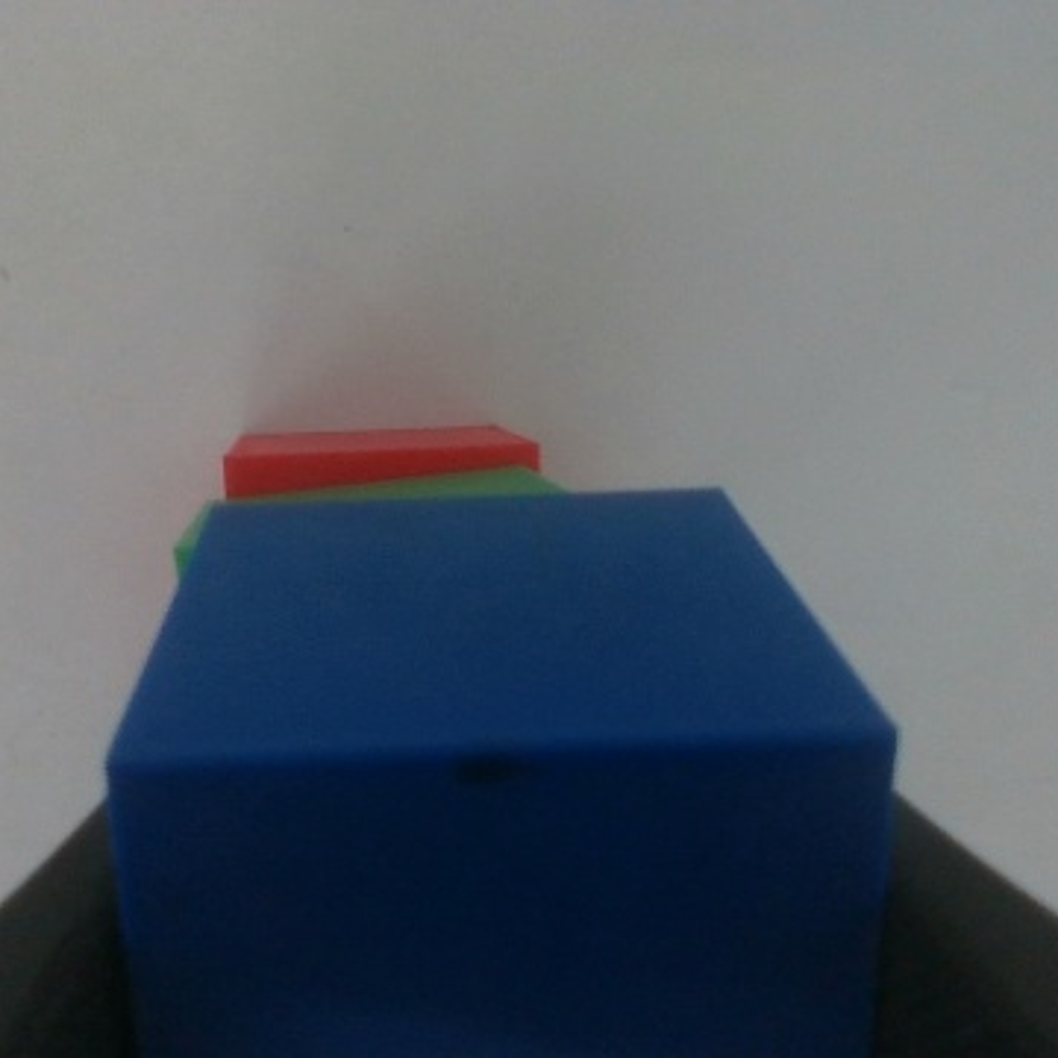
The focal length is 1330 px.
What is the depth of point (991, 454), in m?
0.27
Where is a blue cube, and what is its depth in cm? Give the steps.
Pixel: (504, 750)
Opposite edges: (110, 774), (889, 774)
Apparent size = 889 - 110 = 779 px
Real size ~ 6.3 cm
Distance from the camera = focal length * real size / apparent size = 1330 * 6.3 / 779 = 10.8 cm
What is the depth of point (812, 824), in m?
0.10
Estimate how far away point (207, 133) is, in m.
0.24
